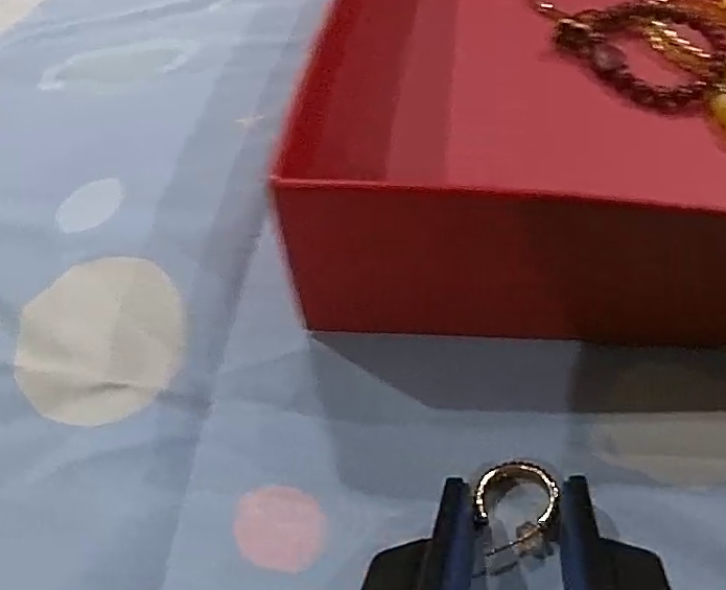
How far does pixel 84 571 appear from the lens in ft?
0.404

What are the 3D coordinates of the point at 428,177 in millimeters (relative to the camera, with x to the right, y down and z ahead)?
(18, -34, 185)

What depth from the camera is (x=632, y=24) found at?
9.25 inches

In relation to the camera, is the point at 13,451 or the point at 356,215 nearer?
the point at 356,215

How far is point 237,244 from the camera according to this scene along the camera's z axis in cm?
17.5

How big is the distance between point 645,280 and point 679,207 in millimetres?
23

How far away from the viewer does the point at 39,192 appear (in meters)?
0.196

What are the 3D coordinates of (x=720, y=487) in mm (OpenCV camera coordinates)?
(78, 43, 122)

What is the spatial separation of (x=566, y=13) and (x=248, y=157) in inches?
5.90

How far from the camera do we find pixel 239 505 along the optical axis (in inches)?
5.15

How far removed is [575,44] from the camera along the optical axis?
223 millimetres

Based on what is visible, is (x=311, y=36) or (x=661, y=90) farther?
(x=311, y=36)

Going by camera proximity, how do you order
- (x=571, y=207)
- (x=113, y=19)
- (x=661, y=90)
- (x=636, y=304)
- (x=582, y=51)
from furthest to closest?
(x=113, y=19)
(x=582, y=51)
(x=661, y=90)
(x=636, y=304)
(x=571, y=207)

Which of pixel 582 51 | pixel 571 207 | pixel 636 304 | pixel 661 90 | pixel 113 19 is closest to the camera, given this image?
pixel 571 207

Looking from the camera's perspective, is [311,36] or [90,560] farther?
[311,36]

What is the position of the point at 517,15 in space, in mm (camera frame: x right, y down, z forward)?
(59, -117, 243)

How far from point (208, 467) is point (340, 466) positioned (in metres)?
0.030

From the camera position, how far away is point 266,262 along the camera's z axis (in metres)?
0.170

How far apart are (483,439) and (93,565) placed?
0.092m

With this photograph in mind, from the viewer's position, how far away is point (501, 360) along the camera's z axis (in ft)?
0.482

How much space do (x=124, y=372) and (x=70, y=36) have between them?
19.2 cm

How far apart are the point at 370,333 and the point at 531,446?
0.152 ft

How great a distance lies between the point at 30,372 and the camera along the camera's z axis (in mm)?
154
